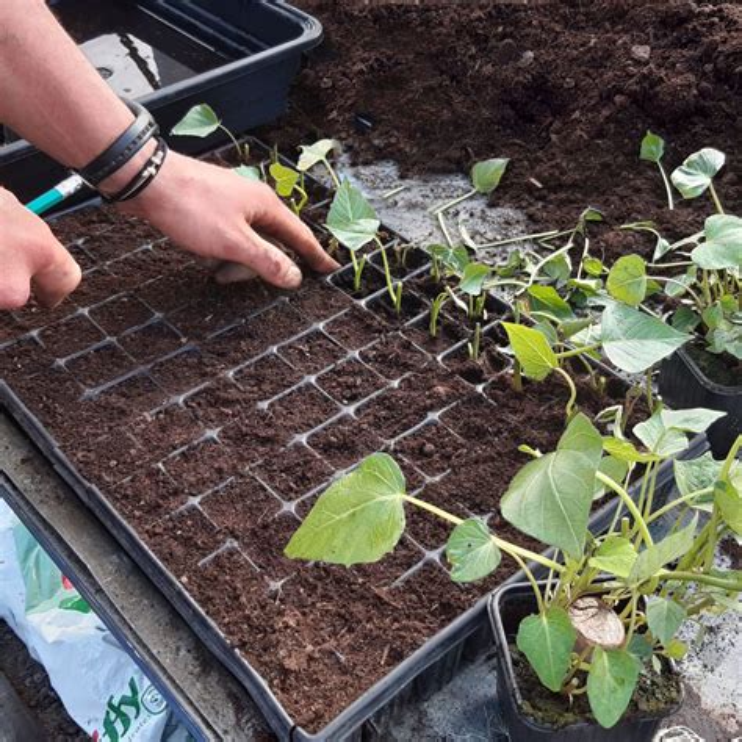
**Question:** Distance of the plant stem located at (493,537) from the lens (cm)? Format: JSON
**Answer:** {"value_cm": 78.9}

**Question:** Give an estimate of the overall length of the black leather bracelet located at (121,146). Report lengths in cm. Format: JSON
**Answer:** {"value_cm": 6.4}

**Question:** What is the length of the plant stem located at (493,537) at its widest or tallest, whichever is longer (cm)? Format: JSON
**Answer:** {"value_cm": 9.2}

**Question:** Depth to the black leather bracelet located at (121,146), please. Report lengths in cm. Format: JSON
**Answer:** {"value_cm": 102.0}

